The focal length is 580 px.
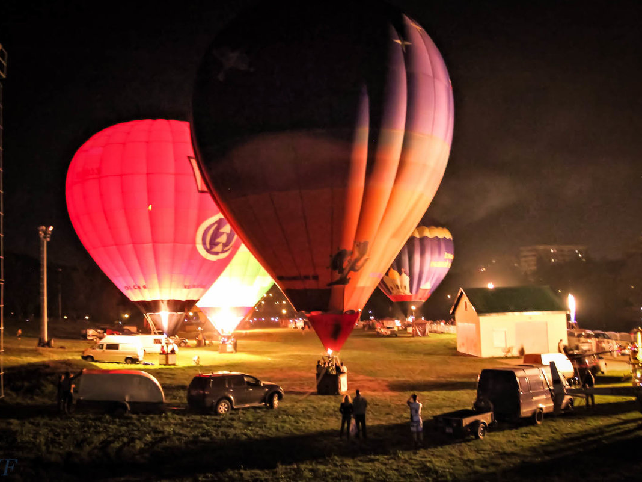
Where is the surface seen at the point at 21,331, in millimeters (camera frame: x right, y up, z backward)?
(-26851, -8151, -52256)

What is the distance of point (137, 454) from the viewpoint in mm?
13823

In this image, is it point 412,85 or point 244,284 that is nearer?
point 412,85

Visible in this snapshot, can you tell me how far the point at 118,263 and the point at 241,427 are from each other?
778 inches

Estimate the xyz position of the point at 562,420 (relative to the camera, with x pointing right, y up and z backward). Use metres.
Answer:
(7.21, -5.37, -17.12)

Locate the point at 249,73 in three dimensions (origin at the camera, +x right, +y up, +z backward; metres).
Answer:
(-2.49, 5.82, -20.07)

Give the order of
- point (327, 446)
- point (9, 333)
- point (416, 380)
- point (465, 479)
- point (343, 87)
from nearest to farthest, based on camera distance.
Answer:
point (465, 479), point (327, 446), point (343, 87), point (416, 380), point (9, 333)

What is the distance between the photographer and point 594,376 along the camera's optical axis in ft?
83.0

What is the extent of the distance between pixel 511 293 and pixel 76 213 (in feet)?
91.7

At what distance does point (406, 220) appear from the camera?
70.4 ft

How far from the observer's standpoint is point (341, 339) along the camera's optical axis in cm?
2063

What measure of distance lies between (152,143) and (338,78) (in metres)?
16.2

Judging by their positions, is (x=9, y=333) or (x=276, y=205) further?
(x=9, y=333)

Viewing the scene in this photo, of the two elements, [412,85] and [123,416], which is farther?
[412,85]

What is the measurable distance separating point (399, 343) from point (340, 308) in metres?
31.2

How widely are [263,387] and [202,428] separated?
3366 millimetres

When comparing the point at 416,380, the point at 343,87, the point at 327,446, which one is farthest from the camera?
the point at 416,380

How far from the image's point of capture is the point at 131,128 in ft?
108

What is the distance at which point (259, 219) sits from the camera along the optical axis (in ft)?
67.4

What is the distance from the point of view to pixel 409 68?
2025 centimetres

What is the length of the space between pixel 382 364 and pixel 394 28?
1878 centimetres

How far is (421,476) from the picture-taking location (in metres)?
12.1

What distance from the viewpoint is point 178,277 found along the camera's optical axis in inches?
1318
